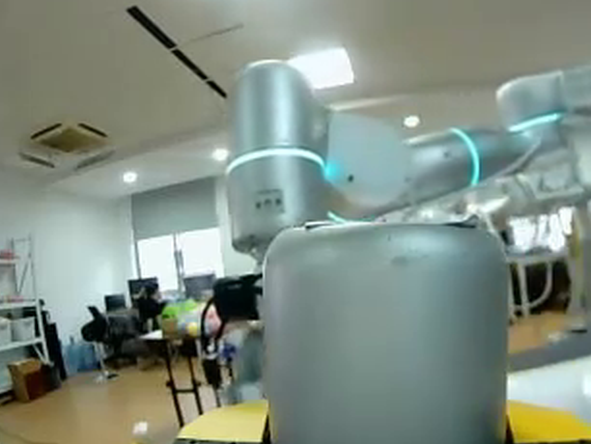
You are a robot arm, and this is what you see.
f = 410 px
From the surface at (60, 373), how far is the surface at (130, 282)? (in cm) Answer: Straight line: 166.4 cm.
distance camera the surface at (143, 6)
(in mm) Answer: Roughly 2135 mm.
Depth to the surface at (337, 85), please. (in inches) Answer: Its depth is about 146.2 in.
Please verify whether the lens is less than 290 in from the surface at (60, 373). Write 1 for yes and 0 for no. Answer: 1
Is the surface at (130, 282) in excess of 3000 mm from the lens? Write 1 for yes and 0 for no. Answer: 1
